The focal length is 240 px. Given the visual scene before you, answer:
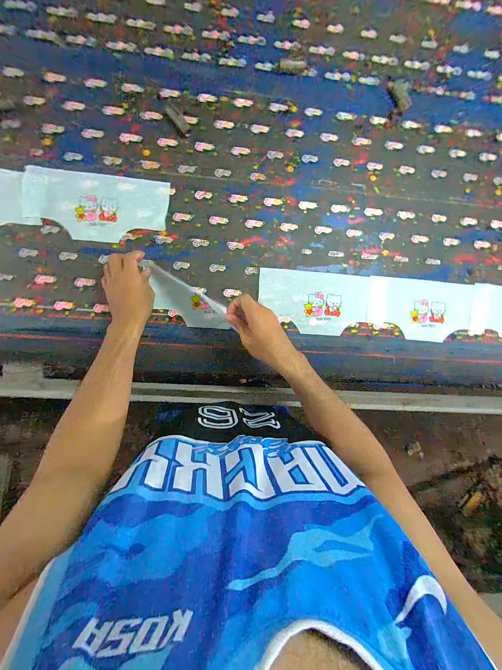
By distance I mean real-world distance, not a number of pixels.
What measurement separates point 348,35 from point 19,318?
948 millimetres

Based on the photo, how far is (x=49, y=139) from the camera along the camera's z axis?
0.493 m

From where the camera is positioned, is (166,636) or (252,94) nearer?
(166,636)

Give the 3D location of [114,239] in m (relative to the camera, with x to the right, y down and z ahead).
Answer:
(-0.284, -0.197, 0.494)

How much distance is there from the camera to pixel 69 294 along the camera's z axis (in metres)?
0.493

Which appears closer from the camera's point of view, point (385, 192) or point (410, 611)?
point (410, 611)

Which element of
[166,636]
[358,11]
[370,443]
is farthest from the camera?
[358,11]

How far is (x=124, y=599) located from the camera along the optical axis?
0.475 feet

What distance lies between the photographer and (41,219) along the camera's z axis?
0.482 metres

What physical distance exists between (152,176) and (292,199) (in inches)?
11.88

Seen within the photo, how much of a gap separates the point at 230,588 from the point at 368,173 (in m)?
0.713

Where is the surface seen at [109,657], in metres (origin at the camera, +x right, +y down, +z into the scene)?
(-0.073, 0.165, 0.122)

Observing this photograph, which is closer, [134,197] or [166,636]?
[166,636]

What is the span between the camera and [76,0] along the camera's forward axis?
488 millimetres

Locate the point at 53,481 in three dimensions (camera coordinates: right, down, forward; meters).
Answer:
(-0.240, 0.178, 0.290)

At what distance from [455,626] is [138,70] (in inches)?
35.54

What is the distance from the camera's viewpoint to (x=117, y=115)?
19.69 inches

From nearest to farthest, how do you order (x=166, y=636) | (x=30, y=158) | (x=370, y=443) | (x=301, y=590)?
(x=166, y=636), (x=301, y=590), (x=370, y=443), (x=30, y=158)

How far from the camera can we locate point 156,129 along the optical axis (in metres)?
0.506

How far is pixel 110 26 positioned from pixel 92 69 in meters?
0.094

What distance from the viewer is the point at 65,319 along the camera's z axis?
1.608 feet

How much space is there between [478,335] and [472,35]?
72.3 cm

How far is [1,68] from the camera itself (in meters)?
0.490
